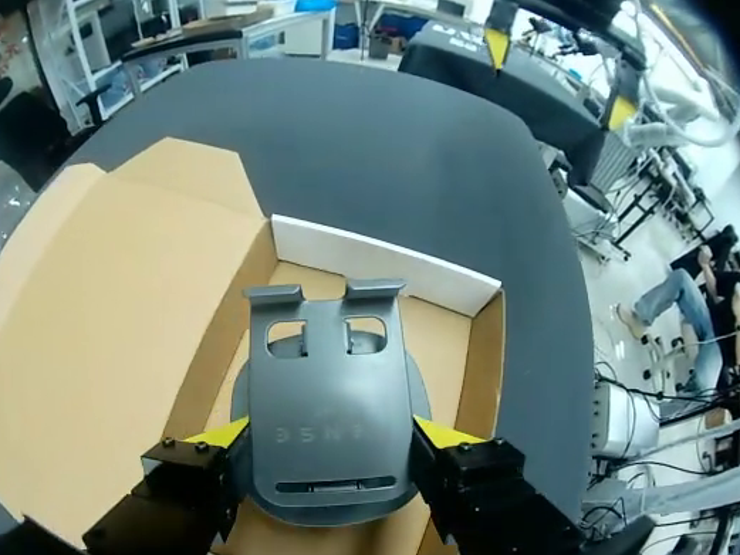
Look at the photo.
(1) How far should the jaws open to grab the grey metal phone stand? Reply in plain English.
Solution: I'd estimate 62 millimetres.
